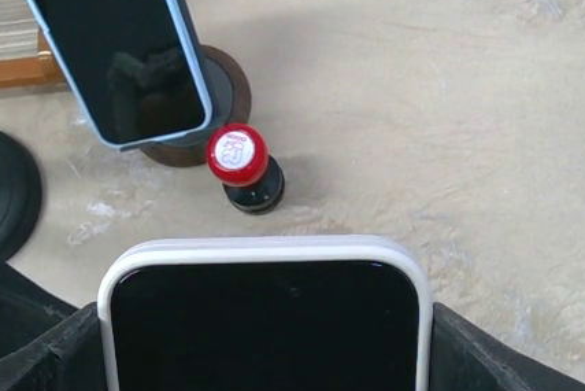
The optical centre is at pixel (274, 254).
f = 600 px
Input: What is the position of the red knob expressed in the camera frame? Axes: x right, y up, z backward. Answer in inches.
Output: (-0.9, 2.4, -13.5)
